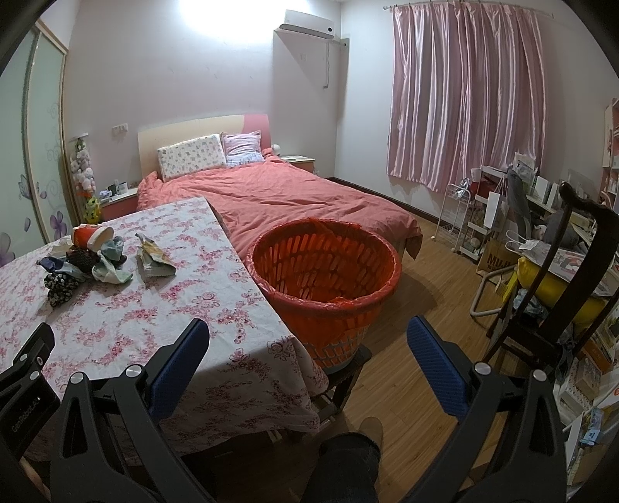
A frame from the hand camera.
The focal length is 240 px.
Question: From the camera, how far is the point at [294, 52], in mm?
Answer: About 2239 millimeters.

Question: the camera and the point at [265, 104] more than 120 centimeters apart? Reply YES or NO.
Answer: YES

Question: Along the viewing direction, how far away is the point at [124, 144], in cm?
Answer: Depth: 169.7 centimeters.

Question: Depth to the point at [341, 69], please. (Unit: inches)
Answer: The point at [341, 69] sits about 105.1 inches away.

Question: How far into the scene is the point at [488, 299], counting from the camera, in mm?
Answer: It's about 1314 millimeters away.

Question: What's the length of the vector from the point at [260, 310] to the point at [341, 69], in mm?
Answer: Around 3609 millimeters, point to point.

